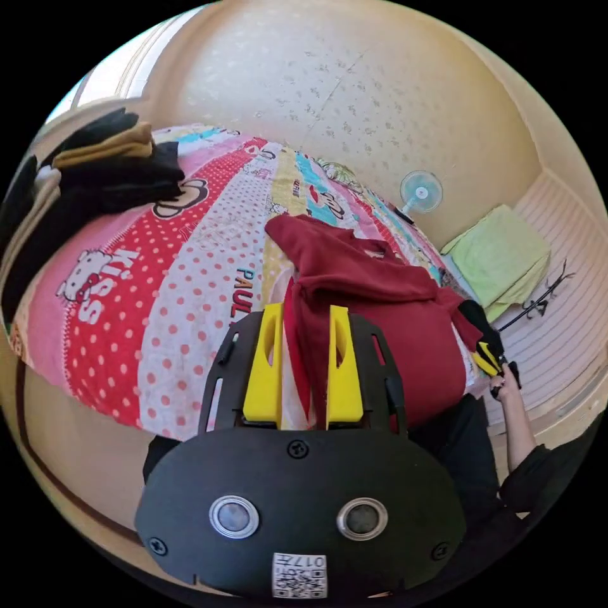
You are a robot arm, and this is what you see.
When the spot at pixel x=194, y=318 and the spot at pixel x=337, y=164 are compared by camera distance, the farther is the spot at pixel x=337, y=164.
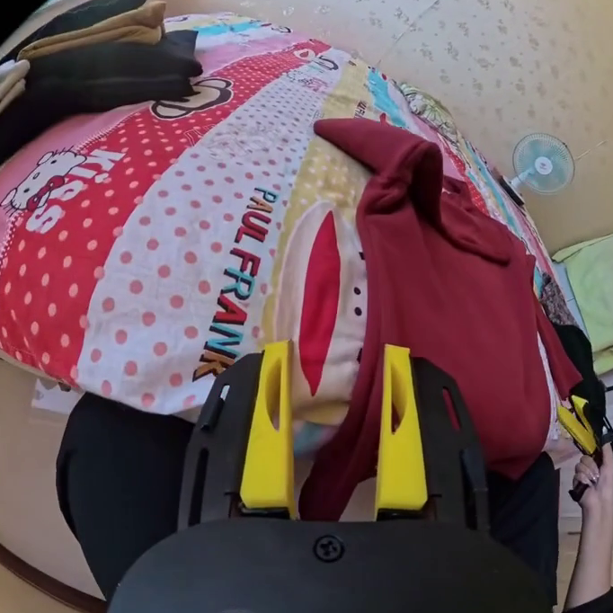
When the spot at pixel x=273, y=263 and the spot at pixel x=301, y=166 are compared by camera distance, the farther is the spot at pixel x=301, y=166.
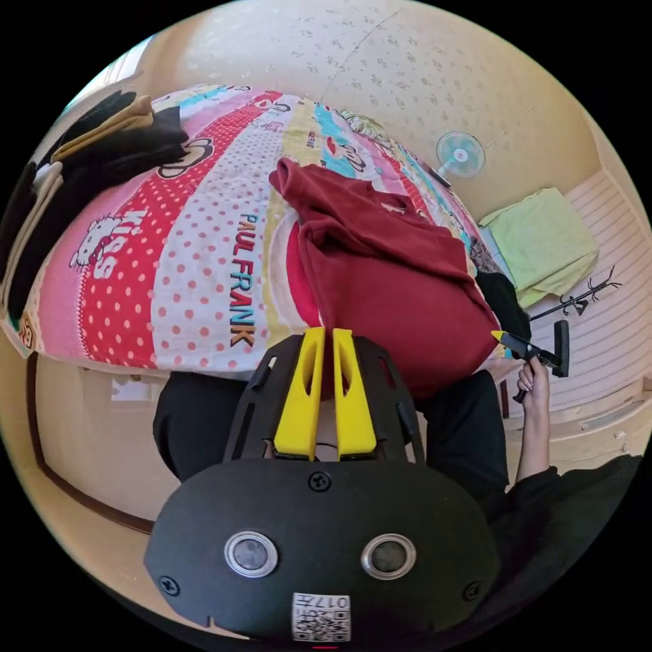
When the spot at pixel x=246, y=219 and the spot at pixel x=485, y=291 are compared by camera distance, the farther is the spot at pixel x=485, y=291.
